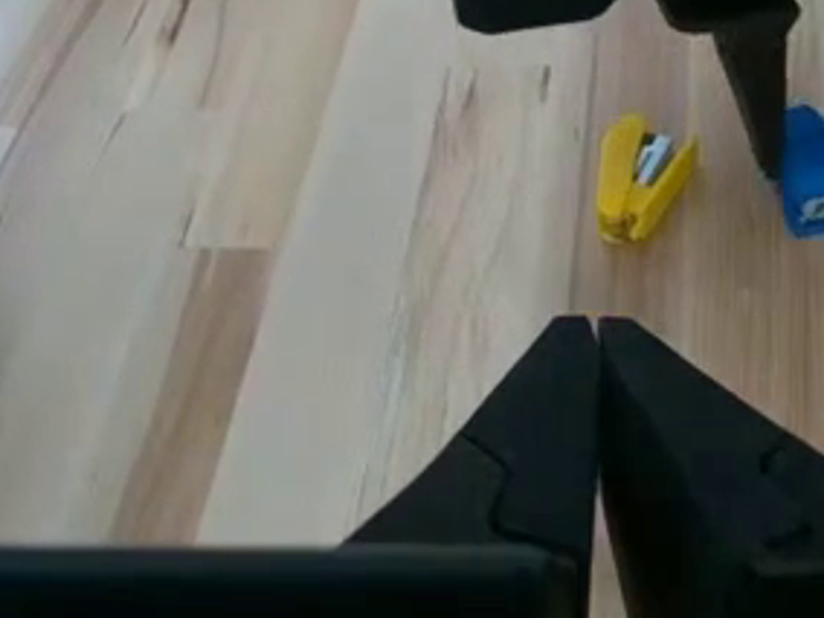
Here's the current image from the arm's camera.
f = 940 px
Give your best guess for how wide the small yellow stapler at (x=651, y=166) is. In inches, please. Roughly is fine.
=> About 1 inch.
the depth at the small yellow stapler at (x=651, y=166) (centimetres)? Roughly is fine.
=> Estimated at 29 centimetres.
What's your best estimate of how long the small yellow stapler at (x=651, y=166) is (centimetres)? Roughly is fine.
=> 4 centimetres or so.
